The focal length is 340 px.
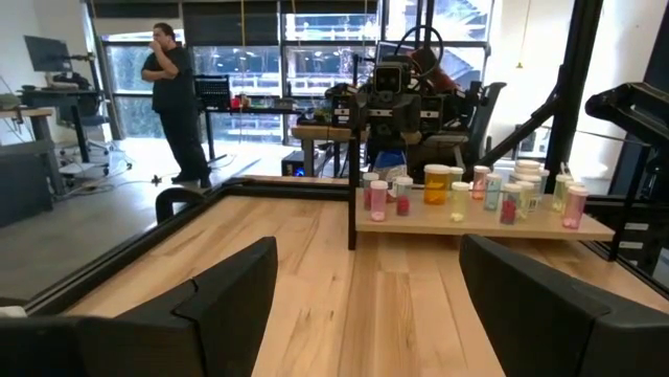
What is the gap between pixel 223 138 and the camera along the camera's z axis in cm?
455.0

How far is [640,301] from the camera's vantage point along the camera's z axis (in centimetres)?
41.9

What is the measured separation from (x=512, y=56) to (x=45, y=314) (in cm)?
439.9

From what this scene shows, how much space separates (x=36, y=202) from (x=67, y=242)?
31.95 inches

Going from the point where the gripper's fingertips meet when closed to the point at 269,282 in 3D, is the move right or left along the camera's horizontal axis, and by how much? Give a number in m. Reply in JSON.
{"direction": "left", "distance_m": 0.029}

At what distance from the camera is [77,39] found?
3.882m

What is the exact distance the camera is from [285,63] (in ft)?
13.927

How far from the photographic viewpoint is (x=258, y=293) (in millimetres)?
87

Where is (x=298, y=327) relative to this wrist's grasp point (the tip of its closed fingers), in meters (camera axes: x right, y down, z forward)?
(-0.053, 0.129, 0.259)

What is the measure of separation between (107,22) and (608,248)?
5.408 m

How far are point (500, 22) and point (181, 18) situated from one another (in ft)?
12.453

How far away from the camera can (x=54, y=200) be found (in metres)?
3.127

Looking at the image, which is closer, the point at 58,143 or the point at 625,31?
the point at 625,31

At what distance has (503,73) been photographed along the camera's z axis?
383.9 cm

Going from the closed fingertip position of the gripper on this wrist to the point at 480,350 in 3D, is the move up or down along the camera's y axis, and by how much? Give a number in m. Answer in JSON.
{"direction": "down", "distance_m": 0.140}

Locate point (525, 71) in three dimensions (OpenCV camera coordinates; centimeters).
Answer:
(208.8, -133.6, 374.6)

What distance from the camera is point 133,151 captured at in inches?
179.20

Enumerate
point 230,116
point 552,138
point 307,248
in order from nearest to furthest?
point 307,248 < point 552,138 < point 230,116

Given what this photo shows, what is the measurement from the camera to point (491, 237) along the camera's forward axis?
1.886ft

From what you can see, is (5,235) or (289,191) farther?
(5,235)

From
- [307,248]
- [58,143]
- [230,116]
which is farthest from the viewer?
[230,116]

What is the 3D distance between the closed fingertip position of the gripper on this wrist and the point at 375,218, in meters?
0.438

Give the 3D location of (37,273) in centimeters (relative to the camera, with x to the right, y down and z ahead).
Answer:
(-178.7, 48.7, 199.1)

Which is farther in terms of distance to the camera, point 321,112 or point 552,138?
point 321,112

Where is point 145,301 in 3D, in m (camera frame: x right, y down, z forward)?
(-0.234, 0.133, 0.409)

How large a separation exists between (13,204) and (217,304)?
11.881ft

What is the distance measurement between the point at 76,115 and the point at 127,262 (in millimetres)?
4227
